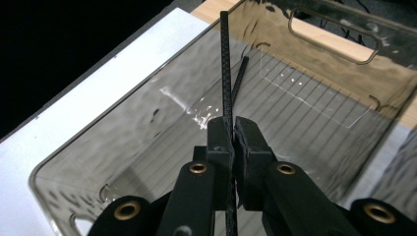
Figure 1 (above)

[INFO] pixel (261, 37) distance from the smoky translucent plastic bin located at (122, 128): 191 mm
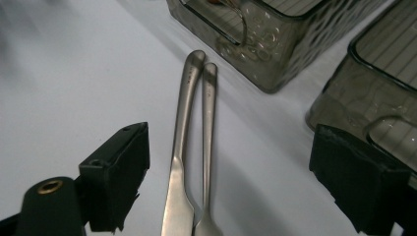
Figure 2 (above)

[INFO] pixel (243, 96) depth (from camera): 181 mm
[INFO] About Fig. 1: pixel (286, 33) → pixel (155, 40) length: 175 mm
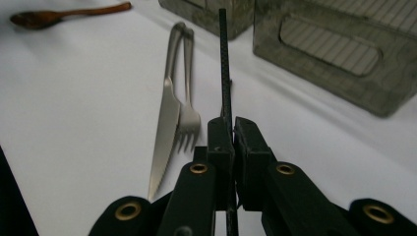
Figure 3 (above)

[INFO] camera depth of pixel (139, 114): 220 mm
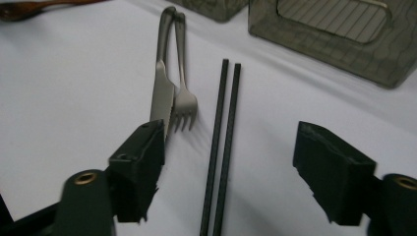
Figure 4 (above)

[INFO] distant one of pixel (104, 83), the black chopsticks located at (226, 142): pixel (104, 83)
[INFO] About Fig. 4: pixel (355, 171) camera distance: 65 mm
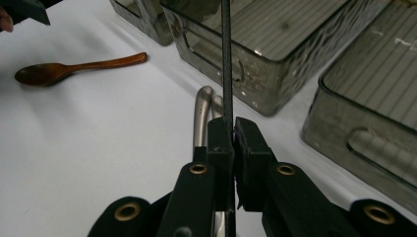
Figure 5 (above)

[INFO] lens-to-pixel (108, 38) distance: 337 mm
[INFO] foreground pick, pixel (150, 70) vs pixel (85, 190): pixel (85, 190)
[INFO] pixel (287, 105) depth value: 220 mm
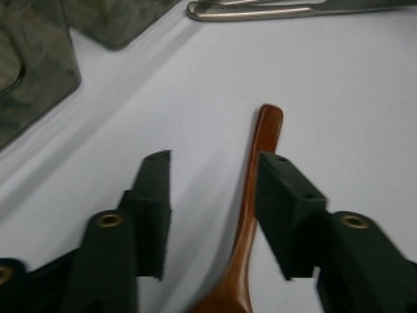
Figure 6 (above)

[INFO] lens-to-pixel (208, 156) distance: 170 mm
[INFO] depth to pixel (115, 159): 158 mm
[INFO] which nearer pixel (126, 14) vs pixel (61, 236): pixel (61, 236)
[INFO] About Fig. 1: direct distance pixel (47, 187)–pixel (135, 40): 228 mm
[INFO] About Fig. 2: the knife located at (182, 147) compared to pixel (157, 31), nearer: the knife located at (182, 147)
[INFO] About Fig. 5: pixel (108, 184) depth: 207 mm
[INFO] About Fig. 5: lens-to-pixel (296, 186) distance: 61 mm
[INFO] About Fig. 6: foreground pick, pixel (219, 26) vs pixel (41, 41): pixel (41, 41)
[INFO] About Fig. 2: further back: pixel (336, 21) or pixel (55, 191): pixel (336, 21)
